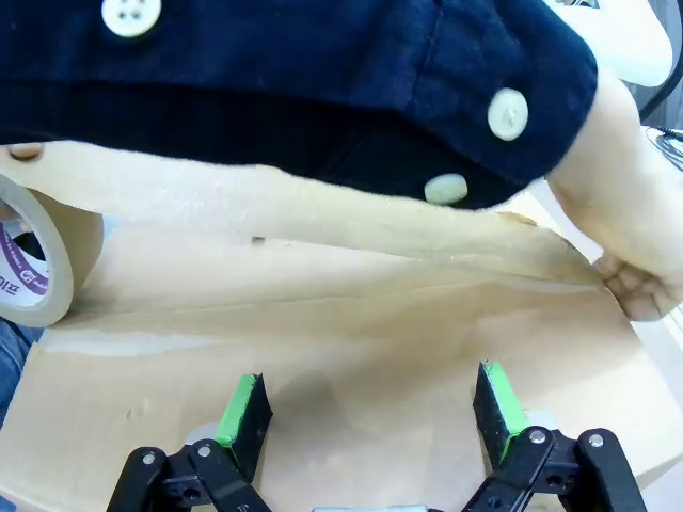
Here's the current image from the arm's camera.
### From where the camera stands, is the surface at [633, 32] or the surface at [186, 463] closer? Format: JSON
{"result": "surface at [186, 463]"}

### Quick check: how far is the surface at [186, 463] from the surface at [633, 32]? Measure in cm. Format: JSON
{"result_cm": 67.1}

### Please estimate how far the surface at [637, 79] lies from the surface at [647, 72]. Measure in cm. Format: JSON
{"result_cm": 2.6}

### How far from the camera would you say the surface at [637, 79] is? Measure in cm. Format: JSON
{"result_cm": 41.9}

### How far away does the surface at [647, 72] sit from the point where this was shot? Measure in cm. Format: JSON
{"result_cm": 39.2}

